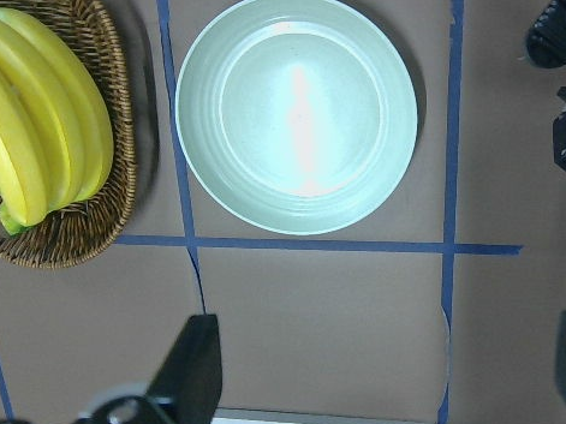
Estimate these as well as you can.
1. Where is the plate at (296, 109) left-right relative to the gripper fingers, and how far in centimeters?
6.1 cm to the left.
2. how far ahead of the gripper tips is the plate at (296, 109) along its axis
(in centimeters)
32.3 cm.
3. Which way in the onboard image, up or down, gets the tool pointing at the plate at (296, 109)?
Up.
